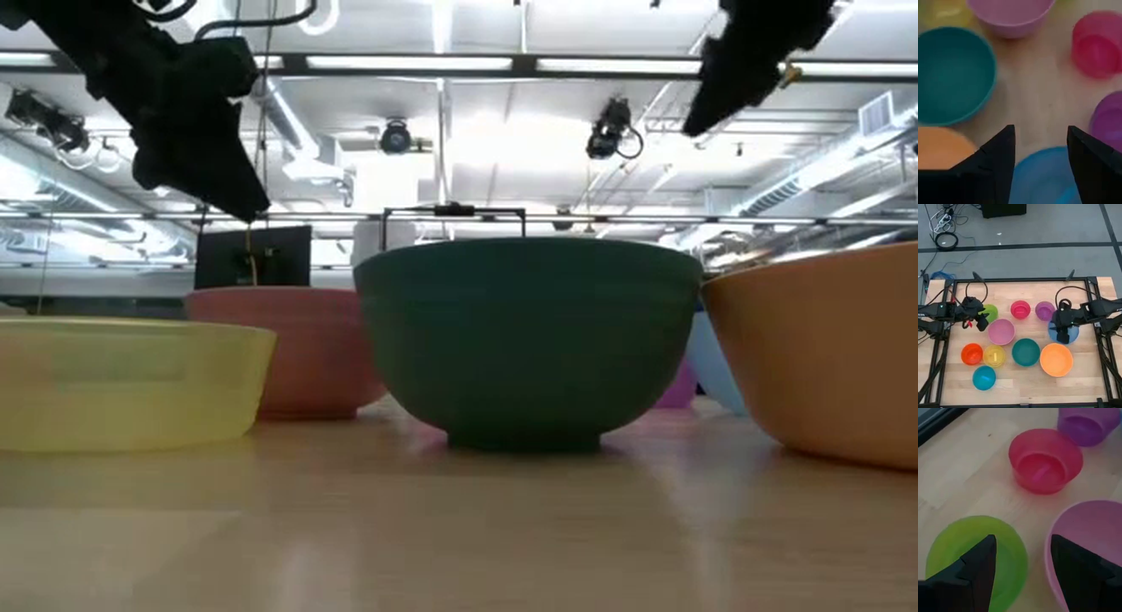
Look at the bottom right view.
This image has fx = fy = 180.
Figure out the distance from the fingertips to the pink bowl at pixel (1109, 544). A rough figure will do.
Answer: The straight-line distance between the gripper tips and the pink bowl at pixel (1109, 544) is 206 millimetres.
